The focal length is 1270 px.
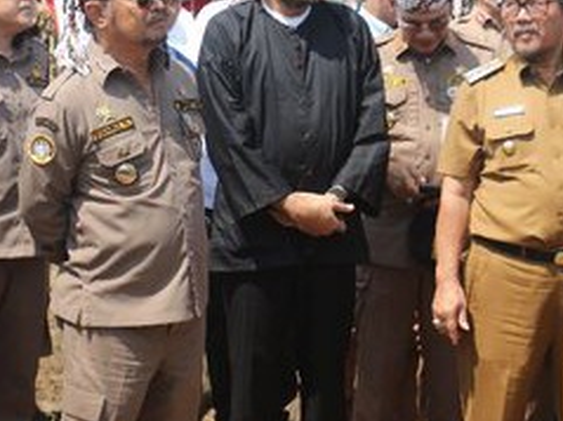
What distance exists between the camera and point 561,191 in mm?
4317

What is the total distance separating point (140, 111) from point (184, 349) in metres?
0.80

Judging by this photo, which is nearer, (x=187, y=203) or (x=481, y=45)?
(x=187, y=203)

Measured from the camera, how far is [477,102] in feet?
14.7

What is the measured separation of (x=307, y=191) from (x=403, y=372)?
1081 millimetres

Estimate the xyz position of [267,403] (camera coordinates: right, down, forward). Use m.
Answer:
(-0.05, 0.71, 4.71)

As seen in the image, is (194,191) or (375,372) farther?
(375,372)

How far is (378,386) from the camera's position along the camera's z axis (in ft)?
16.9

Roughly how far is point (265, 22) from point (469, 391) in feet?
5.02

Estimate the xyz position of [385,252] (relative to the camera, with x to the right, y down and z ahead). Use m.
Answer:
(0.40, 0.17, 5.08)

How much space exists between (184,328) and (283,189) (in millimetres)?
665

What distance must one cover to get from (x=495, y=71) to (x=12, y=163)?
1912 millimetres

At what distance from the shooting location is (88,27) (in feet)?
13.9

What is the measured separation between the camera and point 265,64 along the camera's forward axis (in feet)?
15.3

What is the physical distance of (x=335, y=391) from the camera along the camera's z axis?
15.7 ft

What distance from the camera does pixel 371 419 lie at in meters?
5.14

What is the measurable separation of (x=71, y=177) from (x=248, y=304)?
0.89m

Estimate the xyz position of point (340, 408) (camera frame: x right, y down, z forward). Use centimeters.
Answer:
(22, 73, 482)

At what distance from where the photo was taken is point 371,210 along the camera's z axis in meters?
4.72

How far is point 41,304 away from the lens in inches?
206
